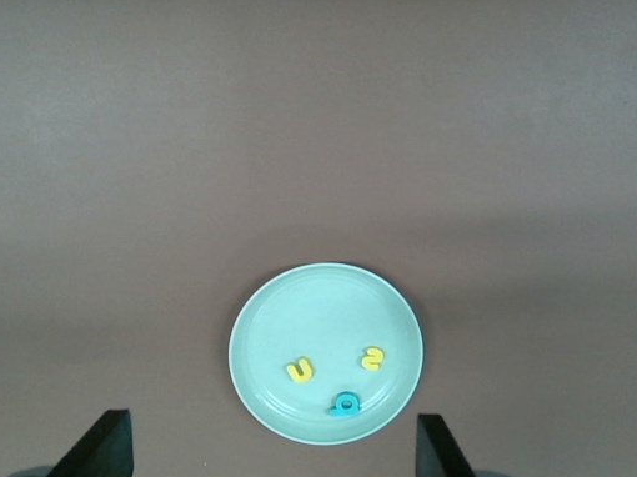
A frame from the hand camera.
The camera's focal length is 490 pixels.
Input: 65 centimeters forward along the gripper axis — would that still leave it short of the blue plate near (327,346)? Write 1 for yes and 0 for no.
Output: 0
Input: is the blue plate near (327,346) on the gripper's right side
Write 1 for yes and 0 for no.
Output: 1
